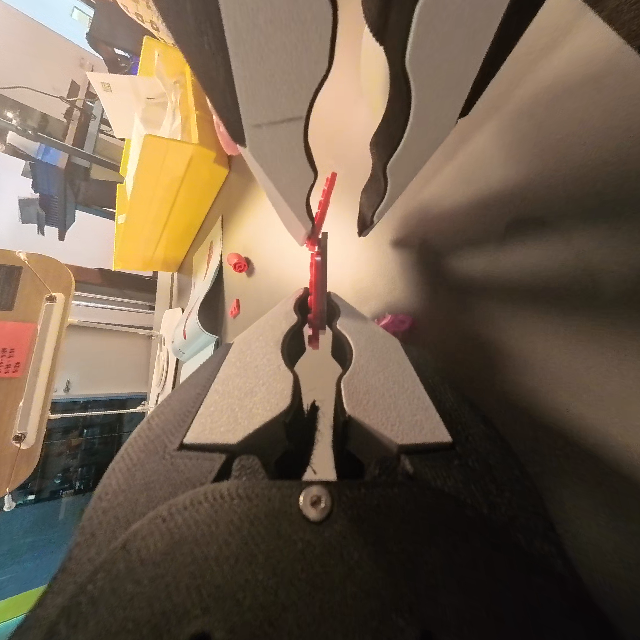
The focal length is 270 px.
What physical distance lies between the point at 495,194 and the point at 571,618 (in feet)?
0.405

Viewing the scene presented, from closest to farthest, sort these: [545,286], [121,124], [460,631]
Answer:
[460,631] → [545,286] → [121,124]

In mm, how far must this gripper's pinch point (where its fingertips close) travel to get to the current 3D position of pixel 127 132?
519

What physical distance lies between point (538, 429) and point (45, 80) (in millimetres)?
8347

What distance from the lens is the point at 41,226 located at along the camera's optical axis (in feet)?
6.457

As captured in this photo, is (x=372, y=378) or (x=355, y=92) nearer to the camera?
(x=372, y=378)

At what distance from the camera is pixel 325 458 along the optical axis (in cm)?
16.0

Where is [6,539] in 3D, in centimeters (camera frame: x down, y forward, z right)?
(282.1, 344.5, -402.7)

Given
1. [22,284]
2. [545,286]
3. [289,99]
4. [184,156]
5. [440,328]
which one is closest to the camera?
[289,99]

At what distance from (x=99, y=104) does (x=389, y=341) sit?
3.031m

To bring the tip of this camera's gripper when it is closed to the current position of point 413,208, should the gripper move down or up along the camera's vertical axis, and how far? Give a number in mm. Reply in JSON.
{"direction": "up", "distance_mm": 42}

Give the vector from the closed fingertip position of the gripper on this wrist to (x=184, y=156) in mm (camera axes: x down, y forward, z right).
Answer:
(-187, 179, -168)

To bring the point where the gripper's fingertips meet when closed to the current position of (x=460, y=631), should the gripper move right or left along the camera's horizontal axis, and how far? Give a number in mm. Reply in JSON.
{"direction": "right", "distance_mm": 19}

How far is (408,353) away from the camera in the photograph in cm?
9.2

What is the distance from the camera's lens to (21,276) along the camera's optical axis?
0.399 meters

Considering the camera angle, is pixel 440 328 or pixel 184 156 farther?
pixel 184 156

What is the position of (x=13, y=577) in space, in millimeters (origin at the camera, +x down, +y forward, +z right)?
(3241, 3379, -3862)

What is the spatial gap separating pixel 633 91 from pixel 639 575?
0.456 ft

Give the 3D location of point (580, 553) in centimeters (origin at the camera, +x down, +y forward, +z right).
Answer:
(6.8, 7.8, 7.6)

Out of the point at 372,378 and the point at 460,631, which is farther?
the point at 372,378

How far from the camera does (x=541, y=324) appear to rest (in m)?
0.093

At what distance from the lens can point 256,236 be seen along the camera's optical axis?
0.278 m

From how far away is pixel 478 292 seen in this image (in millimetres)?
110

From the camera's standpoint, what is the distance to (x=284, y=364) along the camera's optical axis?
3.38 inches

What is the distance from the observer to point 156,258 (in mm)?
486

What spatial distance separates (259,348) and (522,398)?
94mm

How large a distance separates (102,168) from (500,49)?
10.421 feet
